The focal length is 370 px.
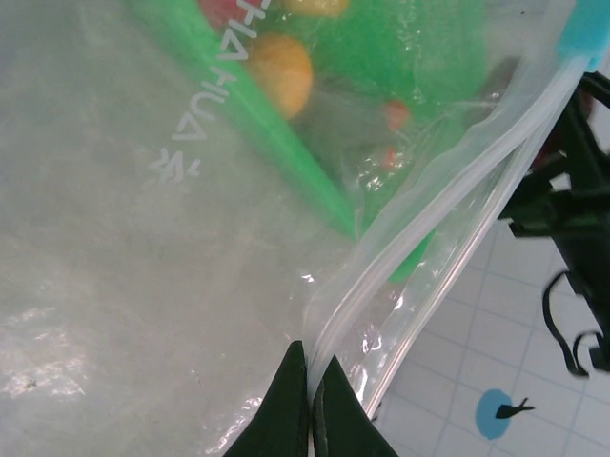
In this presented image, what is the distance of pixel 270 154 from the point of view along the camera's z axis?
1.055ft

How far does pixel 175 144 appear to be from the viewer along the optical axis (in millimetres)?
249

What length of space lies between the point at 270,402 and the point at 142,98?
0.215 meters

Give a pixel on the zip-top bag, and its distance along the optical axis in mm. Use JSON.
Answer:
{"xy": [143, 286], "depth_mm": 256}

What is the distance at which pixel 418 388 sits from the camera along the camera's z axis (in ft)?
2.220

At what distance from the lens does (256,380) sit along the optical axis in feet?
1.263

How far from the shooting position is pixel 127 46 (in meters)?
0.210

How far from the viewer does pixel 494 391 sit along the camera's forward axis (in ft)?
1.991

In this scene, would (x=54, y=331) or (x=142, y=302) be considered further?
(x=142, y=302)

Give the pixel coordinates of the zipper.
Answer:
(448,190)

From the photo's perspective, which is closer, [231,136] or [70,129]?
[70,129]

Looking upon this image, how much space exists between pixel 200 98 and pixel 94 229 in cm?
11.0

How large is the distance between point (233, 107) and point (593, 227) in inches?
9.75

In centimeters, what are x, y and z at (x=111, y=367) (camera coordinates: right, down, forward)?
(-13.1, 9.3, 25.1)

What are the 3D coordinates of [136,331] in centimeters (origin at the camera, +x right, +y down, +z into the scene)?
(-11.7, 7.1, 26.0)

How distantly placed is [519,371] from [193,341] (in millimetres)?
535

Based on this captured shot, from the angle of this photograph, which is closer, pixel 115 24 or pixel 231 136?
pixel 115 24

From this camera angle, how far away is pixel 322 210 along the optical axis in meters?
0.400

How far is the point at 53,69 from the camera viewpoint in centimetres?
18.7
